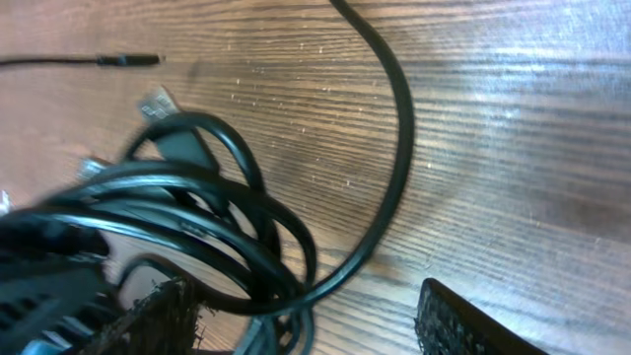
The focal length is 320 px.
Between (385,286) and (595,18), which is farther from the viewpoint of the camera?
(385,286)

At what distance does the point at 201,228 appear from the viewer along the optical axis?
0.099 meters

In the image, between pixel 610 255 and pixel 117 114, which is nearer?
pixel 610 255

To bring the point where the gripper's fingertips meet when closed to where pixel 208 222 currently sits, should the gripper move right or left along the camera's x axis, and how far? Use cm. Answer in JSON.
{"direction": "left", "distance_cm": 3.2}

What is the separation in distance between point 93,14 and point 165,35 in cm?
13.1

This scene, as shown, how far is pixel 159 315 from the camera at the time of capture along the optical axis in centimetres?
6.9

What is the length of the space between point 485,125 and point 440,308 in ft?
0.260

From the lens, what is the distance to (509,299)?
130 mm

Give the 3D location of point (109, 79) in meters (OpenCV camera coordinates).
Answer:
(-0.197, -0.094, 0.308)

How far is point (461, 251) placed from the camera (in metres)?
0.138

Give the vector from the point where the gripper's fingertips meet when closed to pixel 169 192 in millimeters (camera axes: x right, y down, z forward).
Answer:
(-45, -30, 5)

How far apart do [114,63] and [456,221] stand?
1.054ft

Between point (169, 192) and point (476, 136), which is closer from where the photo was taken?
point (169, 192)

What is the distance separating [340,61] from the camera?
0.158 m

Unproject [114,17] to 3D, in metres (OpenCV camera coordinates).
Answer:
(-0.178, -0.143, 0.285)

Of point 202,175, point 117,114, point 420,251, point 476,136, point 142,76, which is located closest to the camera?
point 202,175

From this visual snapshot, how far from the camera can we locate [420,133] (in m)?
0.141

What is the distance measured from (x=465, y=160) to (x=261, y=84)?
121mm

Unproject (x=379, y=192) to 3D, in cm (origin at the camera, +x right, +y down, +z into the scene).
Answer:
(3.3, 0.8, 15.7)

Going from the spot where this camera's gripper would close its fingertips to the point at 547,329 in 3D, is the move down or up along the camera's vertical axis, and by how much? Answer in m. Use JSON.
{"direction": "down", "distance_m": 0.025}

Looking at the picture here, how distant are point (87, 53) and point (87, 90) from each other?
3.8 centimetres

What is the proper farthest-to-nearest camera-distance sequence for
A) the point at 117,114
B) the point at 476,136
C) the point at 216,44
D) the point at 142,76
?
the point at 117,114
the point at 142,76
the point at 216,44
the point at 476,136

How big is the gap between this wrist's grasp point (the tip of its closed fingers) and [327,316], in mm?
106

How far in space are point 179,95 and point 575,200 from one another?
245mm

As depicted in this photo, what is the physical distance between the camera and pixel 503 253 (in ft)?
0.422

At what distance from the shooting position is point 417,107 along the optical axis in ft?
0.459

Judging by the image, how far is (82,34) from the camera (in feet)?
1.085
